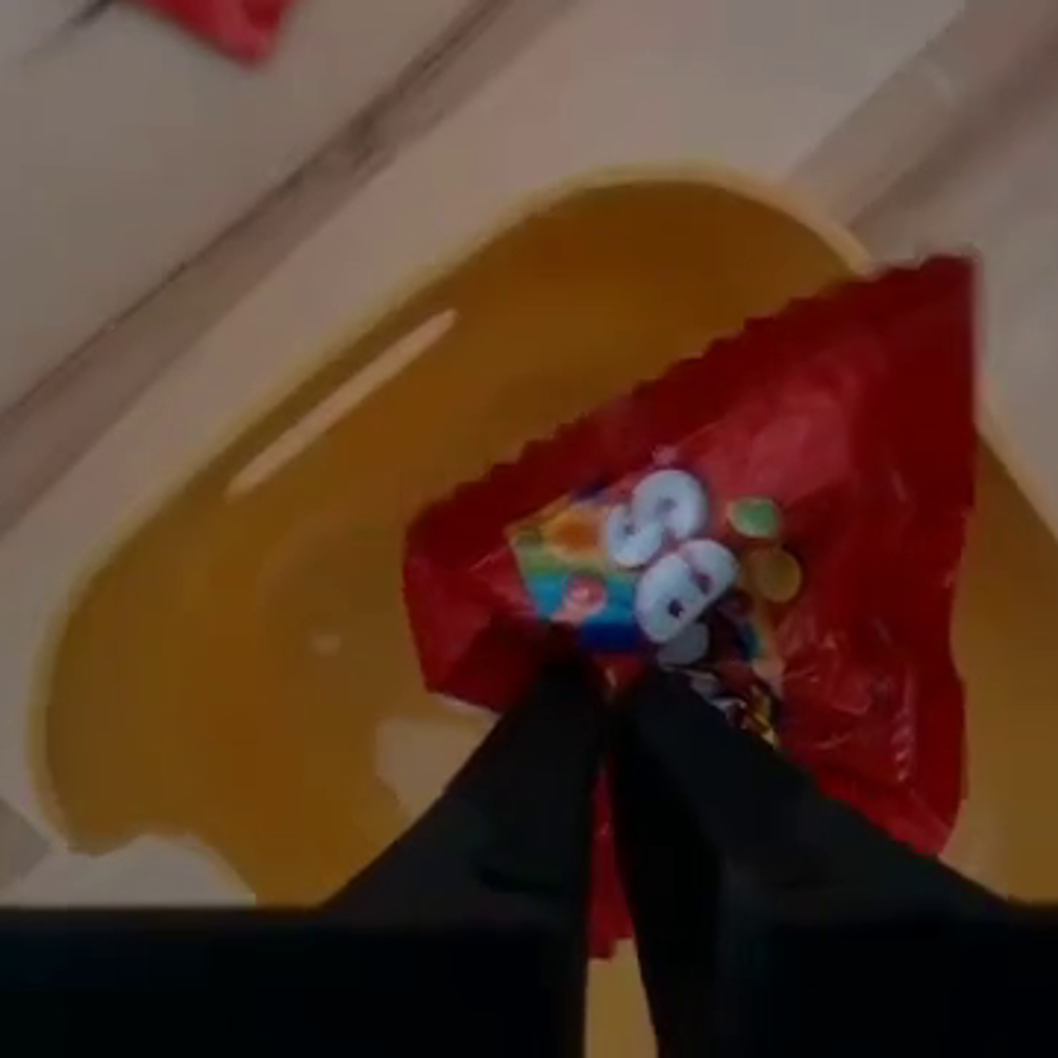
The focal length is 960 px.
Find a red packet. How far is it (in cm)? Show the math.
Location: (709, 539)
Edges: (410, 536), (960, 556)
Size in the image = √((960 − 410)² + (556 − 536)²) = 550 px
Physical size ≈ 5.9 cm
Depth = focal length × physical size / size in the image = 960 × 5.9 / 550 = 10.3 cm
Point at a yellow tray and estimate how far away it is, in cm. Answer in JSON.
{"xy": [292, 674], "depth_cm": 15.3}
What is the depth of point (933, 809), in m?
0.11
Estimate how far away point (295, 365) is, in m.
0.15
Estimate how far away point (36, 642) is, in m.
0.15
